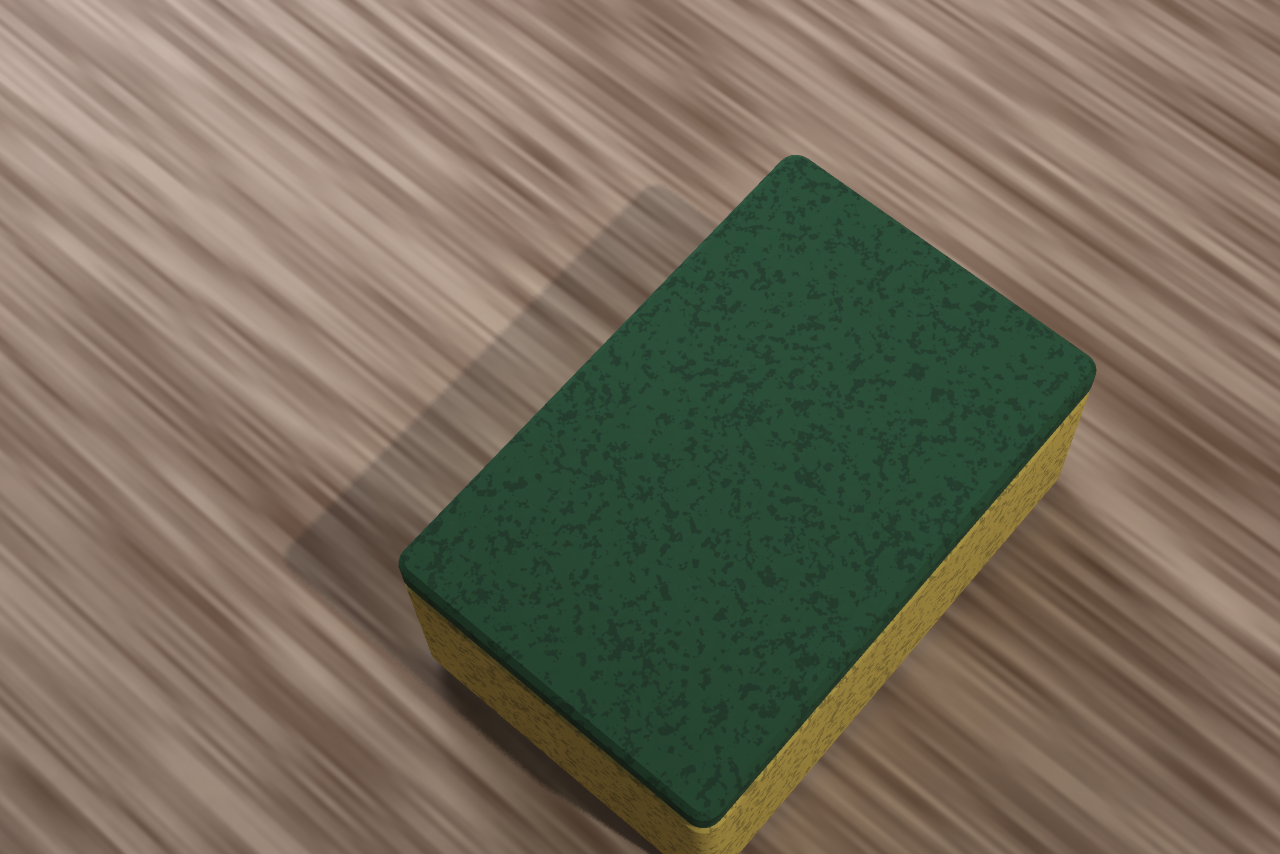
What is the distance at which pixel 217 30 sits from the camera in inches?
15.72

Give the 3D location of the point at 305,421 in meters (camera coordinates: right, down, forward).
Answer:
(-0.057, -0.001, 0.364)

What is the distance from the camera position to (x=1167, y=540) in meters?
0.350

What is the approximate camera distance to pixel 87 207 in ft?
1.259

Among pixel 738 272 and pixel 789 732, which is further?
pixel 738 272

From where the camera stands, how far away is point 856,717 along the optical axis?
1.112 ft

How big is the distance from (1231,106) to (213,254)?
0.606 ft

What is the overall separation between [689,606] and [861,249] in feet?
0.210

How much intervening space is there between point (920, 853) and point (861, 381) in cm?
7.4

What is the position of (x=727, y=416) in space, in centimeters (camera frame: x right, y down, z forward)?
(1.3, -0.2, 31.7)

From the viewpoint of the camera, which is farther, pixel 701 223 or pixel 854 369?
pixel 701 223

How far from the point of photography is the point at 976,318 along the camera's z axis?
0.323 m

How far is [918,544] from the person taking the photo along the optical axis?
0.308 meters

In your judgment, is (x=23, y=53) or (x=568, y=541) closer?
(x=568, y=541)

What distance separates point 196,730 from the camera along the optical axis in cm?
34.2

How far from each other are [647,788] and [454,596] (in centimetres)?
3.9

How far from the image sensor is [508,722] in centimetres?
34.1
